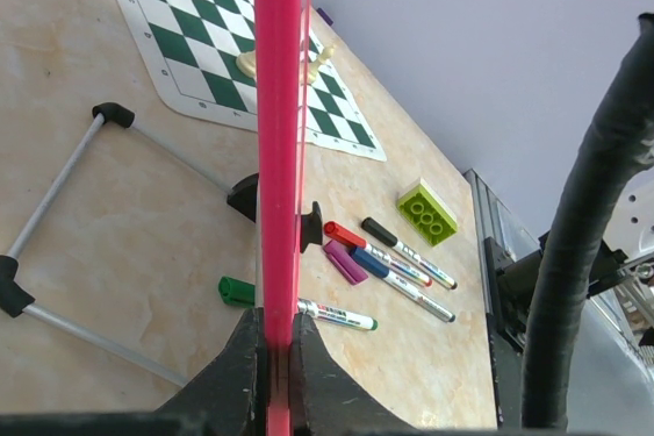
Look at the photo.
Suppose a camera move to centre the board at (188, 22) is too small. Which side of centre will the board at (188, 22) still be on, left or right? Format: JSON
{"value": "left"}
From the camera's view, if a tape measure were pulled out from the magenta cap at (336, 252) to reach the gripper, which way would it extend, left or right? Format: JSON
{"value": "left"}
